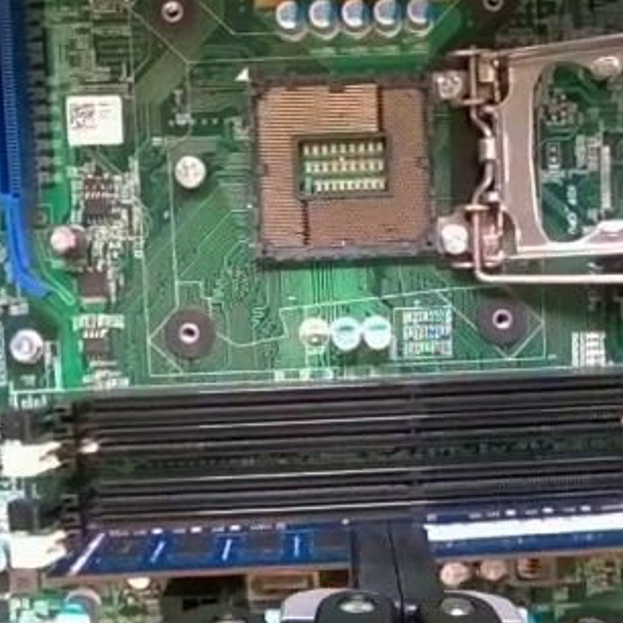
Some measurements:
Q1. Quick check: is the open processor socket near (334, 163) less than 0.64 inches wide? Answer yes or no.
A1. no

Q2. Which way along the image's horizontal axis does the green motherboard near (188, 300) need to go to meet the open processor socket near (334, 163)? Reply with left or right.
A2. right

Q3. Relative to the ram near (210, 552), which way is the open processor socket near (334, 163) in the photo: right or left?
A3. right

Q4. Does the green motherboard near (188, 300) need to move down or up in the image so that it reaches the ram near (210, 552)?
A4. down

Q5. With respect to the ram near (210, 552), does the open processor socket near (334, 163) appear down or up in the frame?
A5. up

